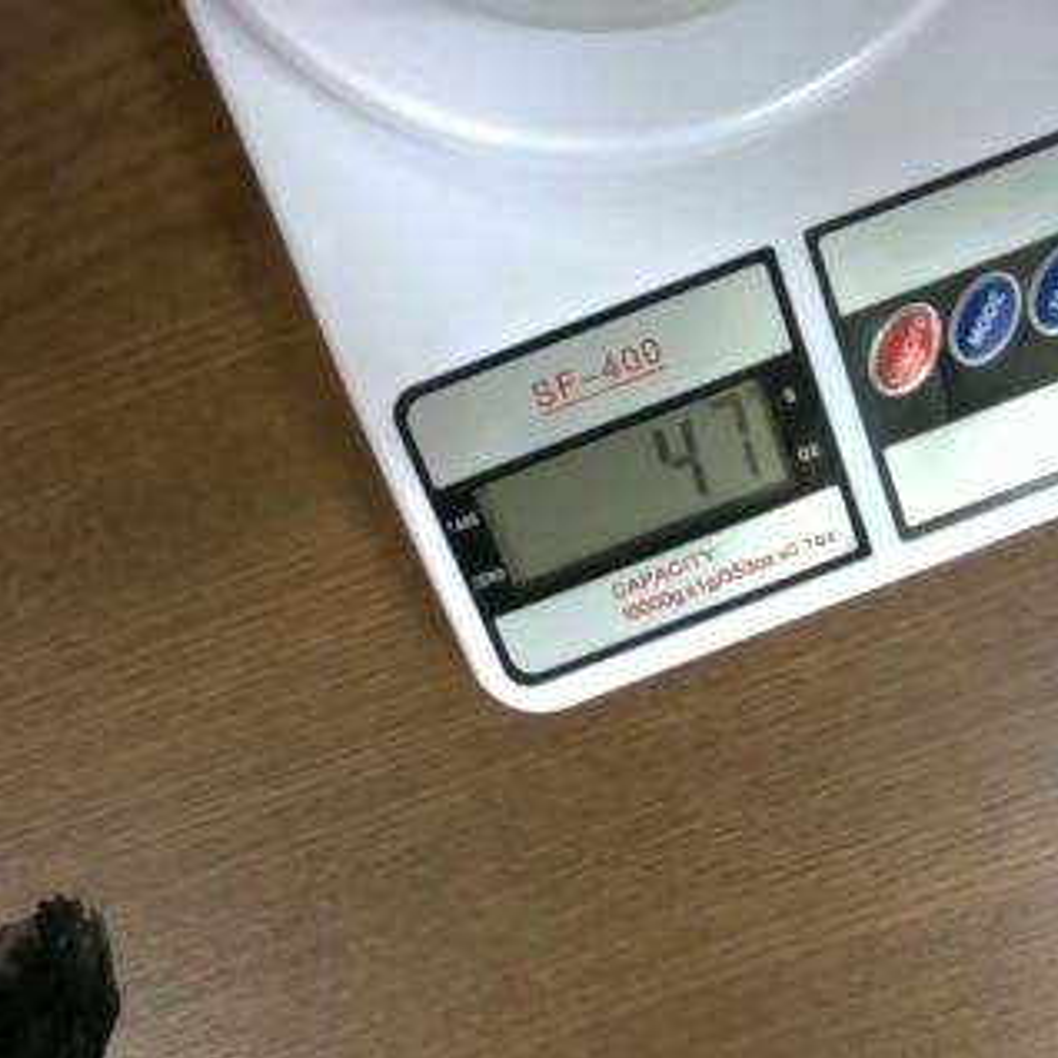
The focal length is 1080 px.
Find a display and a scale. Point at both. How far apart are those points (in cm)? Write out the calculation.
Display: pixel (683, 464), depth: about 18.6 cm
Scale: pixel (780, 271), depth: about 17.9 cm
Difference across the image: about 3.5 cm
Depth difference = 18.6 - 17.9 = 0.7 cm
Distance = sqrt(difference across the image^2 + depth difference^2) = sqrt(3.5^2 + 0.7^2) = 3.6 cm
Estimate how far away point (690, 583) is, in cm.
19.2
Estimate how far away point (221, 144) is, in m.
0.194
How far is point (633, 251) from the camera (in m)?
0.176
